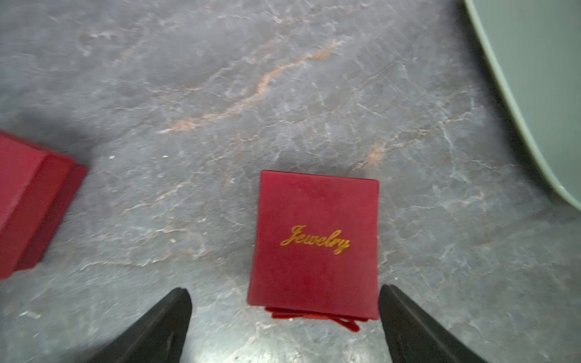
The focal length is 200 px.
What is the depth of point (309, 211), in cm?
14.0
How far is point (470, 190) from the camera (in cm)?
15.9
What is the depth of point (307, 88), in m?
0.18
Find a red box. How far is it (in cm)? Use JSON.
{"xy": [313, 277], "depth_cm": 13.1}
